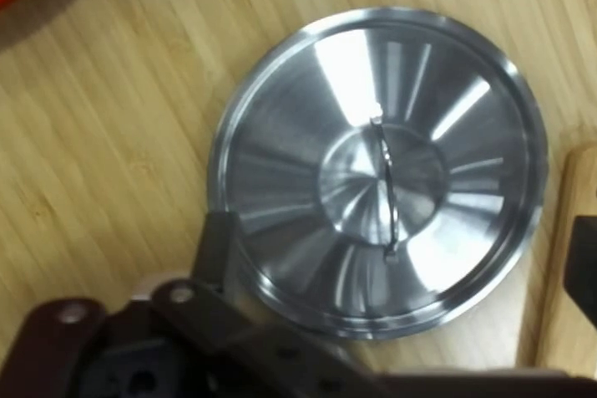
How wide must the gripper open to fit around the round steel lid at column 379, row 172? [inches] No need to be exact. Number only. 5
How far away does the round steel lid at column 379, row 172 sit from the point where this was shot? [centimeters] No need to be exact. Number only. 22
